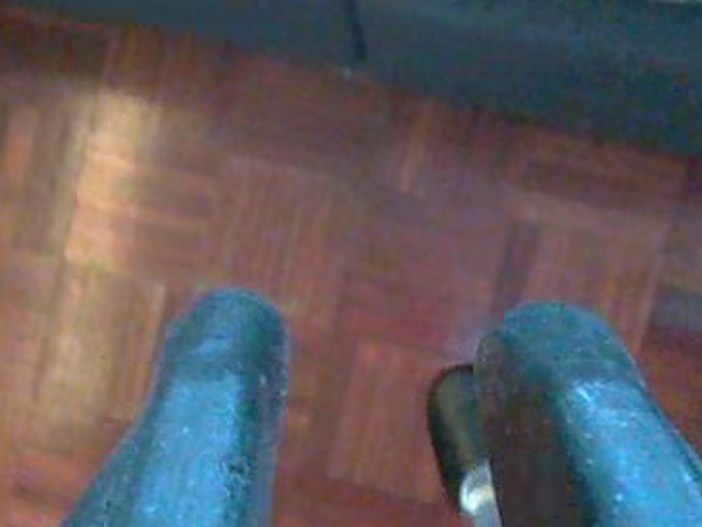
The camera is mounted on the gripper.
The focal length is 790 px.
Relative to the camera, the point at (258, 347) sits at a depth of 84 millimetres.
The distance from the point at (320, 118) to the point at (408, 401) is 265 millimetres.
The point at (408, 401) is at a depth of 674 millimetres.
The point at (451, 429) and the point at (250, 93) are 347 millimetres apart.
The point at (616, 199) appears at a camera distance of 665 millimetres.
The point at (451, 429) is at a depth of 639 millimetres.
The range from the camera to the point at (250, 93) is 692 millimetres.
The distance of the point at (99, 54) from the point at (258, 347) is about 690 millimetres.
